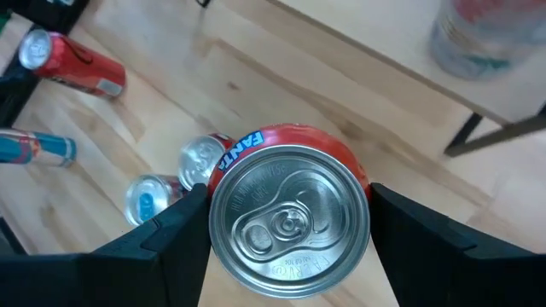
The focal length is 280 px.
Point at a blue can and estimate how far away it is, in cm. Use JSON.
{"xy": [27, 147], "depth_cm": 40.7}
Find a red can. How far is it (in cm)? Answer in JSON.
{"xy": [283, 133], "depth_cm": 9.6}
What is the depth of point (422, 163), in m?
0.31
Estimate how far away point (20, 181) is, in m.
0.52
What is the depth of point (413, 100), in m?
0.32
